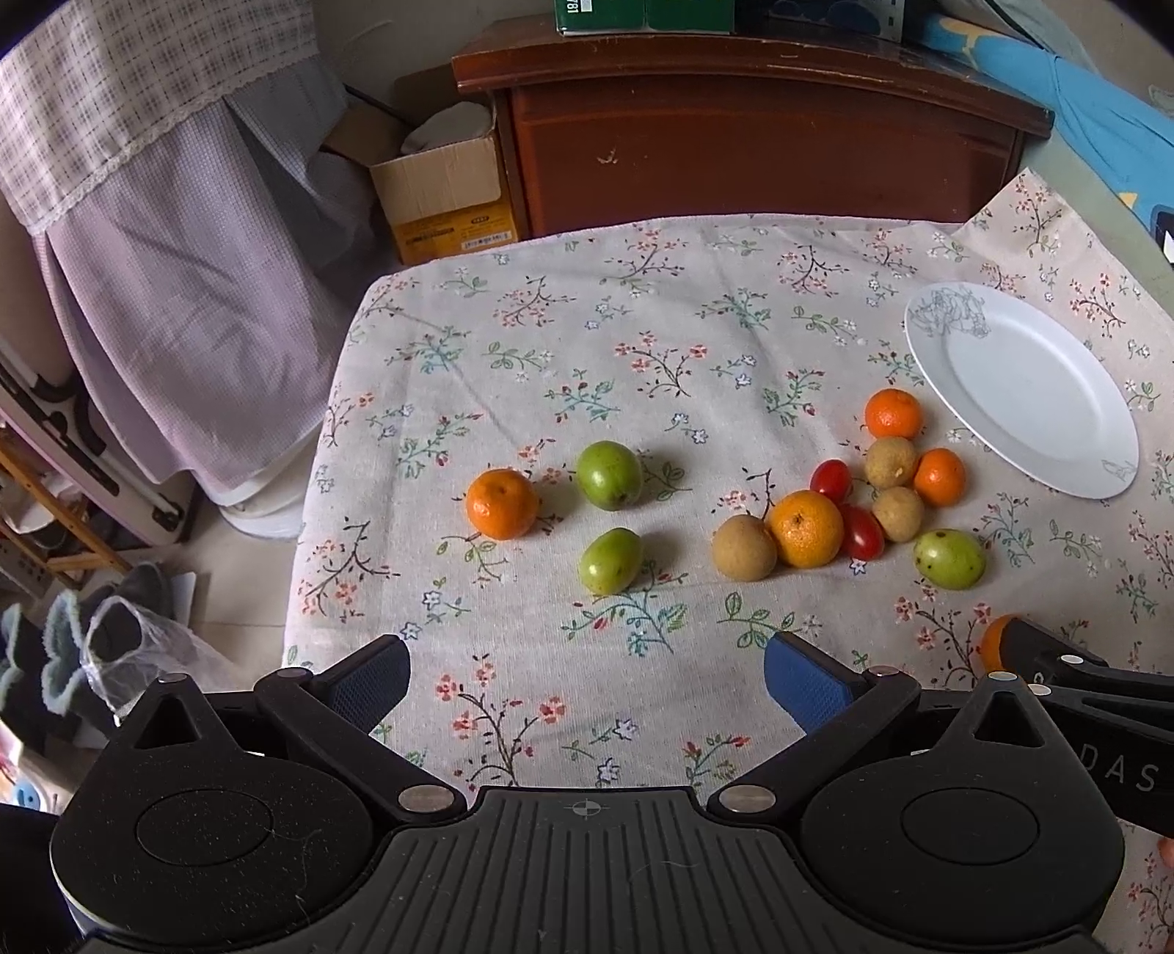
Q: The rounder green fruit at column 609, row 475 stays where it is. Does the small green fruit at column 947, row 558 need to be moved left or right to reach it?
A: left
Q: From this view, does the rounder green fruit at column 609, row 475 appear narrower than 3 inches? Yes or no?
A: yes
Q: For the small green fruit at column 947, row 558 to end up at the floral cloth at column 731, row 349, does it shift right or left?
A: left
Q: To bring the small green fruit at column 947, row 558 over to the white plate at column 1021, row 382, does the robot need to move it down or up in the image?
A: up
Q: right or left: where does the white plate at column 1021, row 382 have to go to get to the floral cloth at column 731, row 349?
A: left
